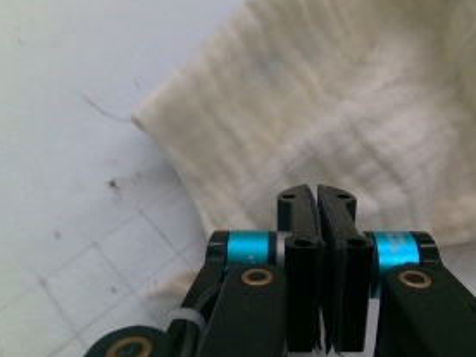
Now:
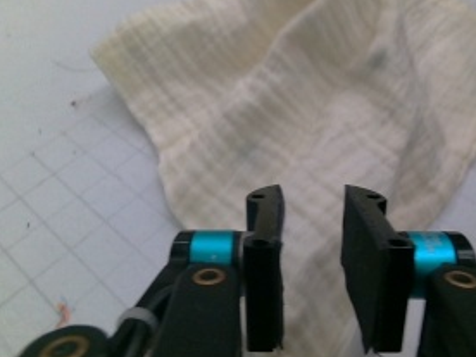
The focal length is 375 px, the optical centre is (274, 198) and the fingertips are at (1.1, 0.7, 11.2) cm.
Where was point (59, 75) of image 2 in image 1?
[92, 122]
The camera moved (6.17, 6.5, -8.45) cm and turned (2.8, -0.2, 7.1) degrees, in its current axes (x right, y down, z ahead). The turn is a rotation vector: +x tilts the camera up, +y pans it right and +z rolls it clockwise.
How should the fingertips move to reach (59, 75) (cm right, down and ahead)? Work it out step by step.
In image 1: (92, 122)
Lens distortion: small
With the camera's turn undone = (92, 122) rotated by (-2.8, 0.2, -7.1) degrees = (88, 164)
Shift in y = 164 - 75 = 89 px
Pixels from centre = 164 - 198 = -34 px
Depth = (focal length * move down - pixels from centre * move ahead) / shift = (375 * 6.5 - (-34) * (-8.45)) / 89 = (2437.5 - 287.3) / 89 = 2150.2 / 89 = 24.2 cm
Right of the camera ~ -14.0 cm
Down from the camera ~ -8.1 cm
Offset = (right, down, depth) - fingertips = (-14.0, -8.1, 24.2) - (1.1, 0.7, 11.2) = (-15.1, -8.8, 13.0) cm
Between the fingers? no
